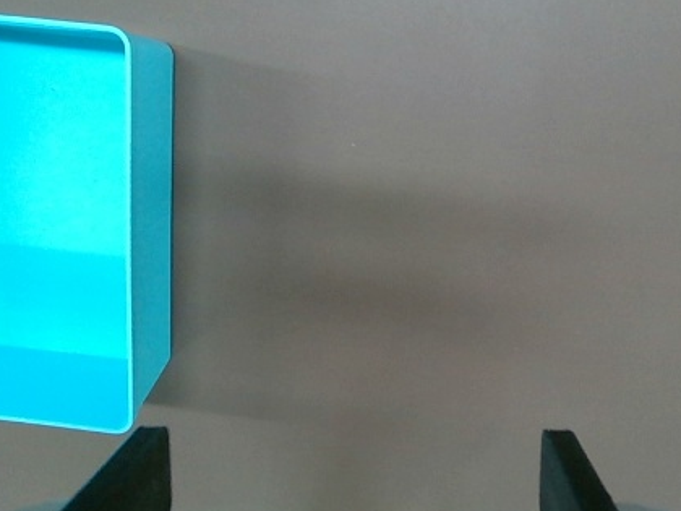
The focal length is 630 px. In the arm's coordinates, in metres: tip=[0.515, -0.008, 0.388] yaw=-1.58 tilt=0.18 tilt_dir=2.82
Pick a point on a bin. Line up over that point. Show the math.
Bin: pixel (151, 231)
Spot straight below the gripper: (410, 158)
Gap right in the picture ≈ -0.214 m
Gap up in the picture ≈ -0.049 m
Picture right, in the arm's axes = (cos(yaw), sin(yaw)) = (cos(-1.58), sin(-1.58)) = (-0.009, -1.000)
Picture up, in the arm's axes = (-sin(yaw), cos(yaw)) = (1.000, -0.009)
Move = gap right × picture right + gap up × picture up = -0.214 × (-0.009, -1.000) + (-0.049) × (1.000, -0.009) = (-0.047, 0.214) m
Goal = tip + move = (0.515, -0.008) + (-0.047, 0.214) = (0.468, 0.206) m
Distance to move = √((-0.047)² + 0.214²) = 0.219 m
Lined up already (within 0.02 m)? 0.219 ≥ 0.02, so no
